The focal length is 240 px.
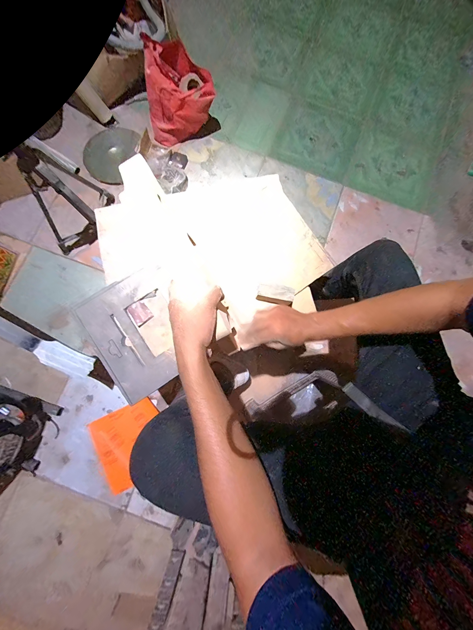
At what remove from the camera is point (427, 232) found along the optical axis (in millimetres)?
1052

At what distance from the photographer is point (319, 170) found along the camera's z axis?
1.162 meters

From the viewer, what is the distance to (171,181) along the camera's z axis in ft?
3.324

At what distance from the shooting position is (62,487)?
0.906 metres

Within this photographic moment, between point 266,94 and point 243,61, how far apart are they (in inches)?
16.15

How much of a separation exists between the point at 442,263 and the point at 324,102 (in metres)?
0.943

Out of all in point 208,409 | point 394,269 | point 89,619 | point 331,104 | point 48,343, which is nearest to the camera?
point 208,409

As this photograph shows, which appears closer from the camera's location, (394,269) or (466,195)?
(394,269)

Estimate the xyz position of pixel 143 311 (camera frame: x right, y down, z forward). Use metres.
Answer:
(-0.228, -0.007, 0.598)

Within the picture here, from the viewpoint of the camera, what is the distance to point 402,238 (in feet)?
3.456

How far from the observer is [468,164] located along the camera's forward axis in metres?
1.073

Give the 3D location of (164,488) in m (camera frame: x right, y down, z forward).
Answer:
(-0.101, 0.242, 0.340)

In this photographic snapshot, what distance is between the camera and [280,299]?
58.0cm

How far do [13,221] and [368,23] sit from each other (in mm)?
1840

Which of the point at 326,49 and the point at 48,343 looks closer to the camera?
the point at 48,343

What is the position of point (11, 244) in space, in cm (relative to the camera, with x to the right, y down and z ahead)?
(-94.8, -29.8, 102.5)

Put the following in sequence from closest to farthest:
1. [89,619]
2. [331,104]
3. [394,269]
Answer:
1. [394,269]
2. [89,619]
3. [331,104]

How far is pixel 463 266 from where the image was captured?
104.7cm

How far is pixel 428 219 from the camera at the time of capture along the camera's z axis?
1044 mm

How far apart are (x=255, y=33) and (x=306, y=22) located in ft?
0.844

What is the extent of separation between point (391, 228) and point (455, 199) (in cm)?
32.7

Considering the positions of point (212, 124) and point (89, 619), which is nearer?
point (89, 619)

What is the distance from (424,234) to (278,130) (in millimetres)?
822
